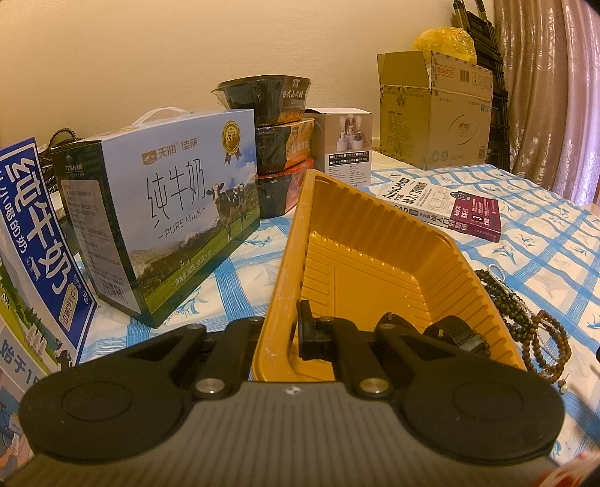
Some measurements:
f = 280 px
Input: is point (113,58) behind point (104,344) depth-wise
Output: Yes
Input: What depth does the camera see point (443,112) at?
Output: 76 cm
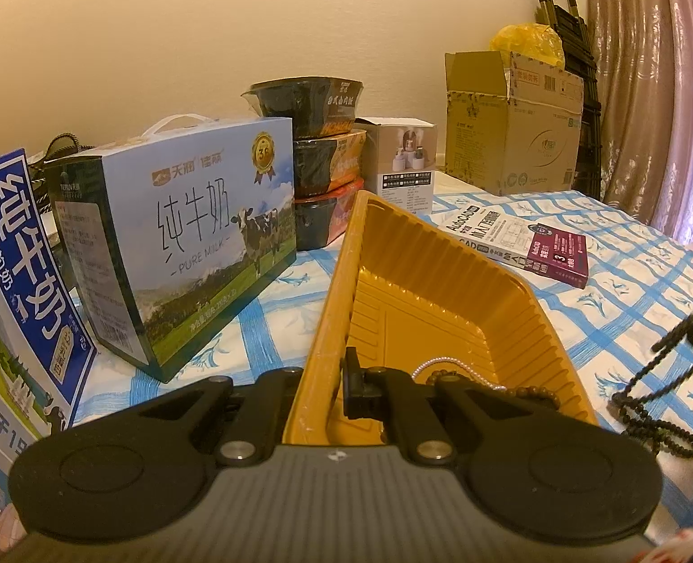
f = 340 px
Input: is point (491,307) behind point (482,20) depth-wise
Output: No
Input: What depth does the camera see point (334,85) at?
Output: 42 cm
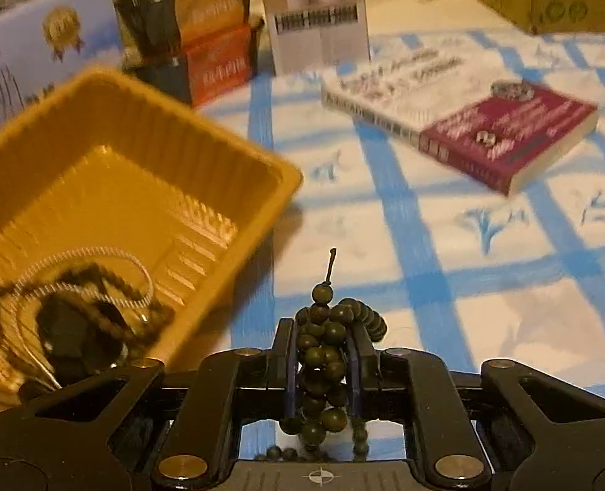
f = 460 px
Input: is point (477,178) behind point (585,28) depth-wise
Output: No
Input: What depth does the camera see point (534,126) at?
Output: 41 cm
